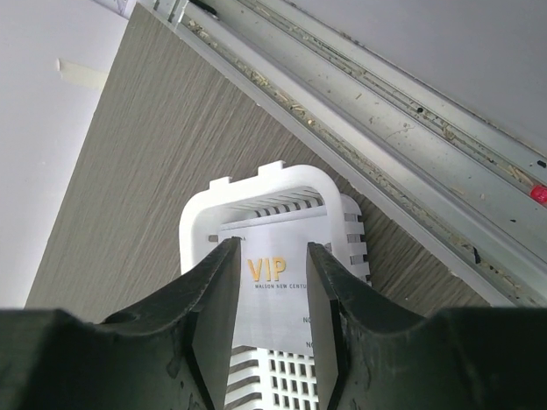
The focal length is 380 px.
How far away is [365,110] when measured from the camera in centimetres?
24.3

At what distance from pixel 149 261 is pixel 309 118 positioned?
0.567 ft

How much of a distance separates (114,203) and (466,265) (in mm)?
290

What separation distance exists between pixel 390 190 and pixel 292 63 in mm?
132

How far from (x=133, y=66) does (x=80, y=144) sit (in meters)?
0.122

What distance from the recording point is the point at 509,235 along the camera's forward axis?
190 mm

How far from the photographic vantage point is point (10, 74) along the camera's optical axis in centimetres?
32.7

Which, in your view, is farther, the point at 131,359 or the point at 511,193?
the point at 511,193

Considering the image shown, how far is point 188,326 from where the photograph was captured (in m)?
0.070

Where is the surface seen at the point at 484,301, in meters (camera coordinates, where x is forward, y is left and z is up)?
(0.155, -0.088, -0.040)

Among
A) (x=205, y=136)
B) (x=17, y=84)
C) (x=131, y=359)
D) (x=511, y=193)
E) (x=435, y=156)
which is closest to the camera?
(x=131, y=359)

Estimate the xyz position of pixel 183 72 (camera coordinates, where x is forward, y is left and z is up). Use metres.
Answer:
(0.286, 0.068, 0.100)

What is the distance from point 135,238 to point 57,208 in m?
0.169

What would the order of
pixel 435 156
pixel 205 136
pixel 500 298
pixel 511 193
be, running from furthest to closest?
pixel 205 136, pixel 435 156, pixel 511 193, pixel 500 298

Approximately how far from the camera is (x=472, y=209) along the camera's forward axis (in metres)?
0.201

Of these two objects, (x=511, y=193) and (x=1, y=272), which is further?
(x=1, y=272)

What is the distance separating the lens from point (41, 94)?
0.352m

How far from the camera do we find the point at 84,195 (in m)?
0.381

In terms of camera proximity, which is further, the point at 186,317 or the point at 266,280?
the point at 266,280

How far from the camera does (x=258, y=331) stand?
206 millimetres

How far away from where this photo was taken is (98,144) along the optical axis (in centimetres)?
36.5

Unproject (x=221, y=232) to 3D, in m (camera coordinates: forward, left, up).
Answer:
(0.223, 0.030, -0.016)

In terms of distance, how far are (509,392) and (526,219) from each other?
0.628 feet
